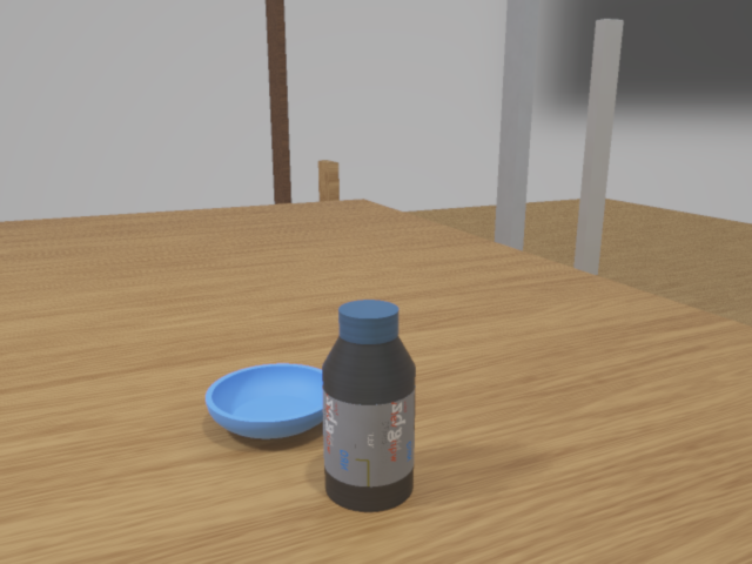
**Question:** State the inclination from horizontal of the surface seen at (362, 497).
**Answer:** Roughly 90 deg.

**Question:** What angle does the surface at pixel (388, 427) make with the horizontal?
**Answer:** Roughly 90 deg.

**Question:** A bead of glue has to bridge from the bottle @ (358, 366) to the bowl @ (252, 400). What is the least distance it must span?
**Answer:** Roughly 0.028 m.

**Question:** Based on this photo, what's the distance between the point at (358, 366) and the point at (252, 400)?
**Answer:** Roughly 0.151 m.

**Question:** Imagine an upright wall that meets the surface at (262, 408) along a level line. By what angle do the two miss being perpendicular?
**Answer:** Roughly 0 deg.

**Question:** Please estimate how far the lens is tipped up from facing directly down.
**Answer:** Roughly 74 deg.

